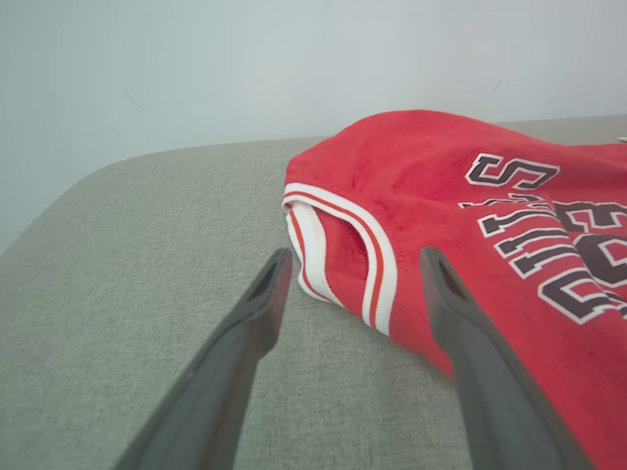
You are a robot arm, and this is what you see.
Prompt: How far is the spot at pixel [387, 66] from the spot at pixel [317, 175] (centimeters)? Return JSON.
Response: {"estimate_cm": 34.7}

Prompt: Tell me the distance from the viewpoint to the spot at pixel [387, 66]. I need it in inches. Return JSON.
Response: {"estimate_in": 19.3}

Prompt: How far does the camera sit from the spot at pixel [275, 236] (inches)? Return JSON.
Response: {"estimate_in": 9.7}

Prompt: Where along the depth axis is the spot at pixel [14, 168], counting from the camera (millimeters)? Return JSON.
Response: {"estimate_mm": 614}

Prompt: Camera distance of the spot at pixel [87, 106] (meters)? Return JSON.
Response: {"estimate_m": 0.545}

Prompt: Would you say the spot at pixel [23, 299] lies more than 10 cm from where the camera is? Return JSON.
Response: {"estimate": true}

